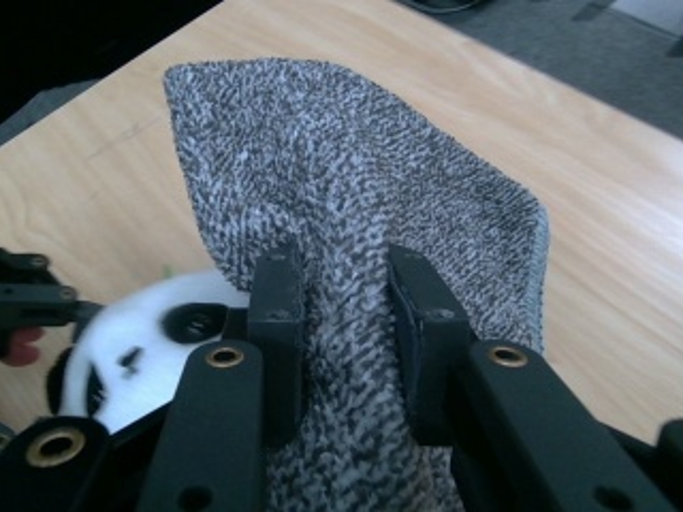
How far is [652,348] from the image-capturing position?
263 mm

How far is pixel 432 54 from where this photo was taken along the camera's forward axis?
38.1 centimetres

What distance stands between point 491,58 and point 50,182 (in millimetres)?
355

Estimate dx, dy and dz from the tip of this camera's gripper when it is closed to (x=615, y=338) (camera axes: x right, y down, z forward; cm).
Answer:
(15.0, 3.8, 15.3)

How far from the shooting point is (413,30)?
39.6 cm

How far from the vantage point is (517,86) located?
0.360 metres

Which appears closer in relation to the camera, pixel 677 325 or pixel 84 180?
pixel 677 325

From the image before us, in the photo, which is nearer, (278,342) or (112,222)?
(278,342)

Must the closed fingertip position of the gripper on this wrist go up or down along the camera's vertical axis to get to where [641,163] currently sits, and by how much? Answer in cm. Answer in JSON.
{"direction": "up", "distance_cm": 6.8}

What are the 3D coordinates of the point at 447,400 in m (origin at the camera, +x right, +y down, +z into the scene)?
(0.017, 0.023, 0.077)

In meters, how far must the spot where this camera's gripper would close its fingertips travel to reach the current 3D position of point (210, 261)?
0.201

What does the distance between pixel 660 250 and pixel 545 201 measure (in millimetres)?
69

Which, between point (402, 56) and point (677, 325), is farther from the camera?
point (402, 56)

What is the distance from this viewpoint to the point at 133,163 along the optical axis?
0.337 meters

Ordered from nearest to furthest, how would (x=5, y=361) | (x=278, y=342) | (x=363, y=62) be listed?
(x=278, y=342)
(x=5, y=361)
(x=363, y=62)

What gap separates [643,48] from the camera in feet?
4.256

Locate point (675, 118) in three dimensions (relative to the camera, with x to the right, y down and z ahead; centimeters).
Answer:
(79.9, -33.1, 118.5)

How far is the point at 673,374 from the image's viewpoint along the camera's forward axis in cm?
25.7

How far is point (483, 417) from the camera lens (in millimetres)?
64

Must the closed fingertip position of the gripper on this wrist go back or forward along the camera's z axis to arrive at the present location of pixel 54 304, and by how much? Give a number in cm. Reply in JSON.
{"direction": "forward", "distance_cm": 8.5}

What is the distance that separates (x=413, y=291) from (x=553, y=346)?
21.2 centimetres

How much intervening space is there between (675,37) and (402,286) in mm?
1615

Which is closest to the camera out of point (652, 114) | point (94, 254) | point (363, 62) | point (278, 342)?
point (278, 342)

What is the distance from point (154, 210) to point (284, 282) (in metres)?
0.264

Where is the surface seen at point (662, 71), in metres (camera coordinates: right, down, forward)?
(0.816, -0.472, 1.256)

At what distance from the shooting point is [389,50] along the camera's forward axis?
0.385 meters

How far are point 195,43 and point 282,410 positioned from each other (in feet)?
1.333
